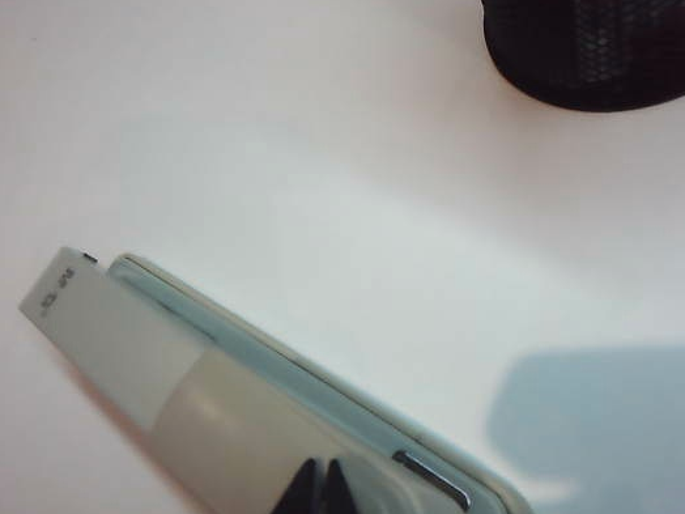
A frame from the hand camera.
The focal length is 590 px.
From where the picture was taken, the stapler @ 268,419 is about 11.9 centimeters away.
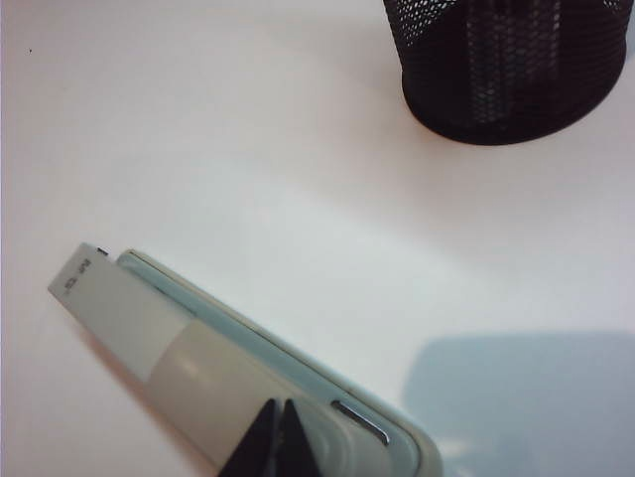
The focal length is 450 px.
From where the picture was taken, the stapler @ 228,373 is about 11.7 centimeters away.
